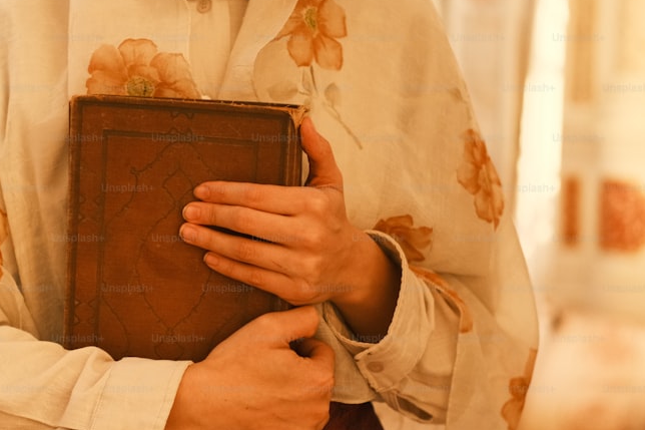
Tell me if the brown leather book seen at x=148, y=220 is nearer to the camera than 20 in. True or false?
false
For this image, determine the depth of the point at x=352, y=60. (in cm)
roughly 129.6 cm
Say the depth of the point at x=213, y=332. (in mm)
roughly 1182 mm
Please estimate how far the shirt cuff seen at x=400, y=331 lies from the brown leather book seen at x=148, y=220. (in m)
roughly 0.236 m
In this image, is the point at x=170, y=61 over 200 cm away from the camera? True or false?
false
